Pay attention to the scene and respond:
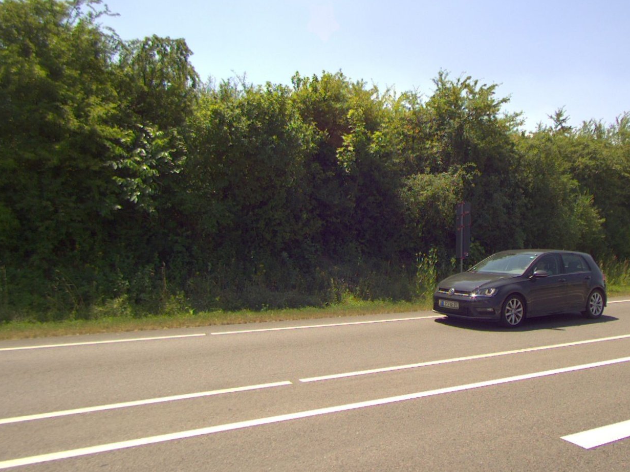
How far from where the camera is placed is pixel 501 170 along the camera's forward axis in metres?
19.8

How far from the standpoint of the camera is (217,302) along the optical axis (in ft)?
37.5

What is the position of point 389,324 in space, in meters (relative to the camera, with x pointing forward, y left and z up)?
(9.00, -1.35, -1.55)

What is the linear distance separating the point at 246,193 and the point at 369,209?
13.3ft

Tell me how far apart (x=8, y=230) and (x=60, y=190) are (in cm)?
136

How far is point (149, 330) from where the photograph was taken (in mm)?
8660

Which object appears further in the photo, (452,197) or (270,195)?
(452,197)

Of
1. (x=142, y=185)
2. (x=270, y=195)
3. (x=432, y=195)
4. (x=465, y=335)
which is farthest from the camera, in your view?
(x=432, y=195)

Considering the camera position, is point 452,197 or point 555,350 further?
point 452,197

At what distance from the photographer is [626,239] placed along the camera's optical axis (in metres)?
21.9

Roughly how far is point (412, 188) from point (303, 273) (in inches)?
223

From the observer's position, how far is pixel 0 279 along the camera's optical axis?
11382 mm

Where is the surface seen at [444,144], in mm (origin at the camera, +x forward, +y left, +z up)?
(18391, -4827, 3265)

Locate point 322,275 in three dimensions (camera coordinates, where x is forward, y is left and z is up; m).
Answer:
(13.76, -0.23, -1.05)

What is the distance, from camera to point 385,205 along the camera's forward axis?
16239mm

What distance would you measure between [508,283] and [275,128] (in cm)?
788

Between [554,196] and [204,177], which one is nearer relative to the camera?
[204,177]

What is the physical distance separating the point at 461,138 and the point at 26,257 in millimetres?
14052

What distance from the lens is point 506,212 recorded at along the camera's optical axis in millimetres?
18738

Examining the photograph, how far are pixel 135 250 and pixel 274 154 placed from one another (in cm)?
428

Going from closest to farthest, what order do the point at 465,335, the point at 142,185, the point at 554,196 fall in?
the point at 465,335 → the point at 142,185 → the point at 554,196

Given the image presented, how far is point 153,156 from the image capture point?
42.6ft

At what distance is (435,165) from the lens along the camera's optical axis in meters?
20.4
